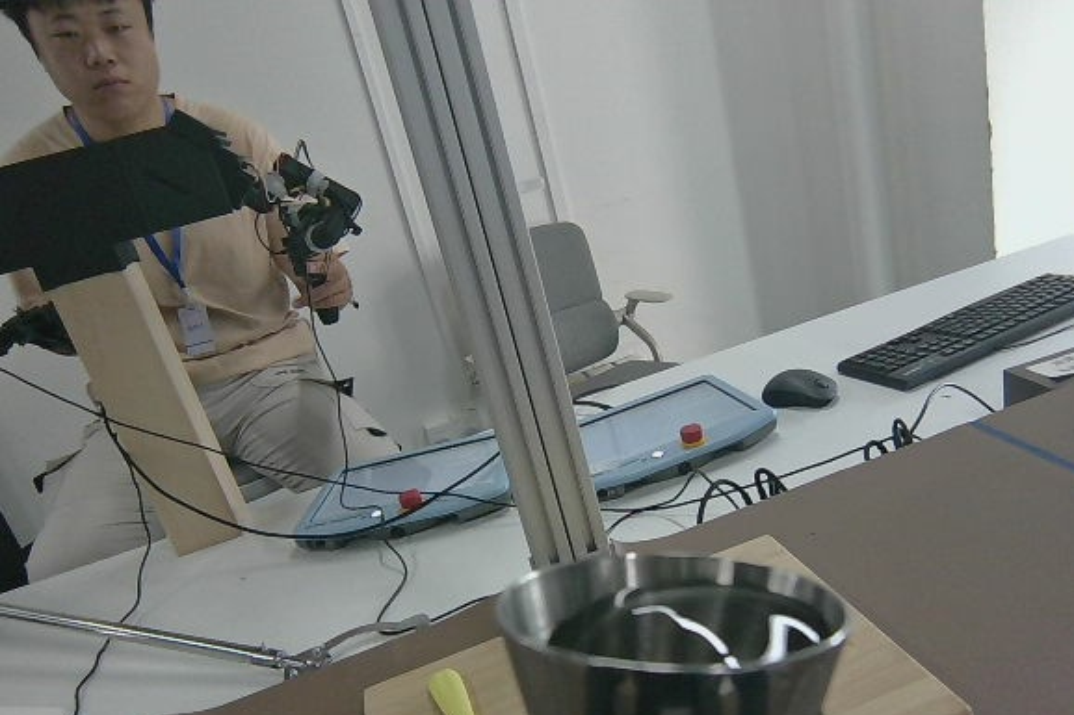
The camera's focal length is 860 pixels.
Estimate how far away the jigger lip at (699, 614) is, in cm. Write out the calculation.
True size: about 11.3 cm
Edge pixels: (497, 603), (849, 623)
Apparent size = sqrt((849 - 497)^2 + (623 - 603)^2) = 353 px
Distance from the camera = focal length * true size / apparent size = 860 * 11.3 / 353 = 27.5 cm
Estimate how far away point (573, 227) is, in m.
2.495
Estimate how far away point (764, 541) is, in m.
0.676
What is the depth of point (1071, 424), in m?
0.763
